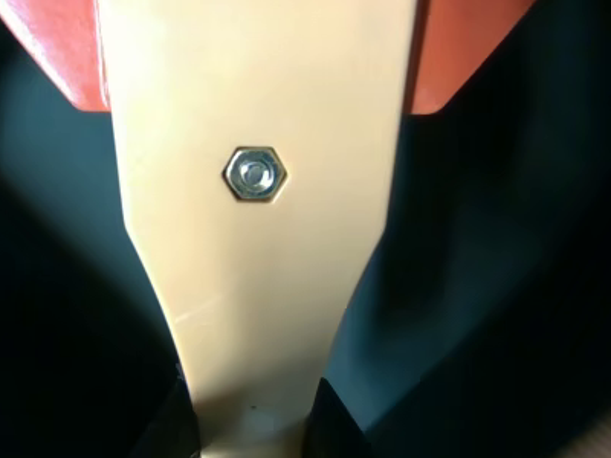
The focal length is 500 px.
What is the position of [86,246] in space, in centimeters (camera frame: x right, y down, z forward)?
(-8.7, 0.7, 18.8)

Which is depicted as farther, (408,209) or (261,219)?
(408,209)

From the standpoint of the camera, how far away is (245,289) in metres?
0.067

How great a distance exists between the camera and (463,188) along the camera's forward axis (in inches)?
7.04

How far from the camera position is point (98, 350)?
0.187m

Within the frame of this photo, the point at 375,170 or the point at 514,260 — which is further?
the point at 514,260

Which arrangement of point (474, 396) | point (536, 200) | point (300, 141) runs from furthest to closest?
point (536, 200), point (474, 396), point (300, 141)

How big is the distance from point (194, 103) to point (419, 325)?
0.146 m

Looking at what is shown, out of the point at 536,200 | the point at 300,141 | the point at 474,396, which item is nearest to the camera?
the point at 300,141

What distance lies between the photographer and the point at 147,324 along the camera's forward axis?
0.189m

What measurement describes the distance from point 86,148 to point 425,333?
14.5 cm

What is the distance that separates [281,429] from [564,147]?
144 millimetres

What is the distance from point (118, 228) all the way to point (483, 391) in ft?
0.456

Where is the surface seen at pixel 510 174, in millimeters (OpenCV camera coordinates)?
(69, -18, 178)

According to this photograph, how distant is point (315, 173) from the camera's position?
0.202ft

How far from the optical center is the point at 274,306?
0.224ft

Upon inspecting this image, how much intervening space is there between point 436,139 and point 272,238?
127mm

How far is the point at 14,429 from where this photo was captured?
0.140m

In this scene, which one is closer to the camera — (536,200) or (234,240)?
(234,240)

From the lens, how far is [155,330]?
0.620 feet

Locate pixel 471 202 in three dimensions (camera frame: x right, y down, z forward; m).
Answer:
(0.056, -0.009, 0.179)

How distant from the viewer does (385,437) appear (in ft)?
0.573

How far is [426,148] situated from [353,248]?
0.121 meters
